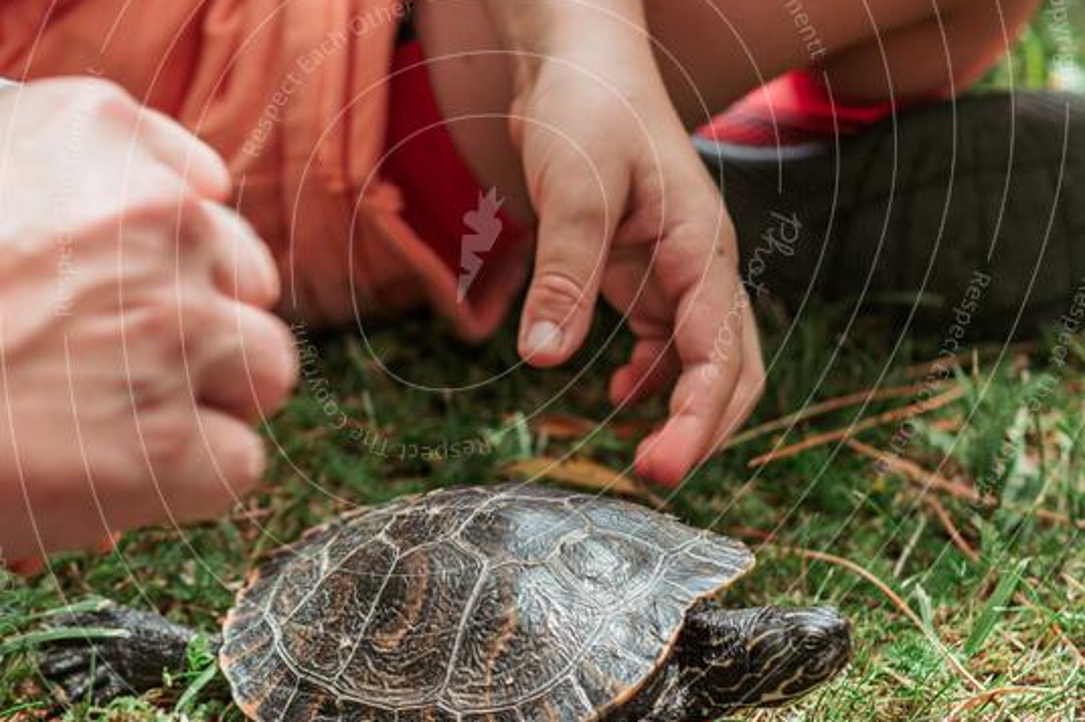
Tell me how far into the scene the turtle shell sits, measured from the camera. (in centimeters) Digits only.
62
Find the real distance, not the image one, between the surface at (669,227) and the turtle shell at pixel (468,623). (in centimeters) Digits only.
12
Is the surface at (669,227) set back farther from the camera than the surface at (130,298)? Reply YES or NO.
YES
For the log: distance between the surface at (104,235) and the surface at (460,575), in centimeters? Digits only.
19
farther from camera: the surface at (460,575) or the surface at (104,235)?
surface at (460,575)
